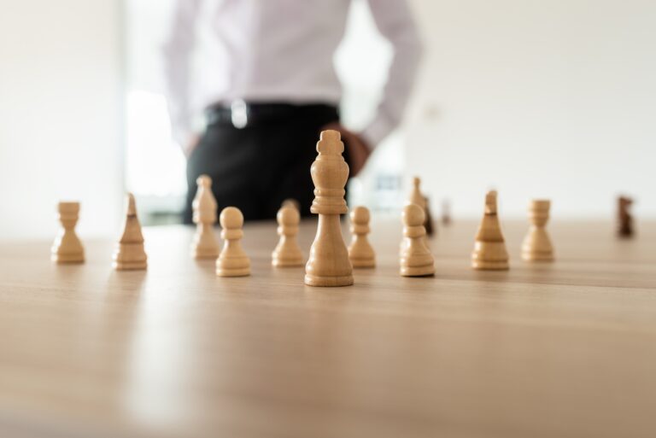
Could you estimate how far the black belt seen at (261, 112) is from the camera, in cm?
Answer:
242.0 cm
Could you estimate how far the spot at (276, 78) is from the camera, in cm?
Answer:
244.6 cm
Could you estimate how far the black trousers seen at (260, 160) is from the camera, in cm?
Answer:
240.9 cm
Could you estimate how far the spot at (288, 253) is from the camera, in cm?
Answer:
141.4 cm
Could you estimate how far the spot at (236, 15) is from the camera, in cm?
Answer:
248.2 cm
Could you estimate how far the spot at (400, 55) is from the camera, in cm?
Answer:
263.6 cm
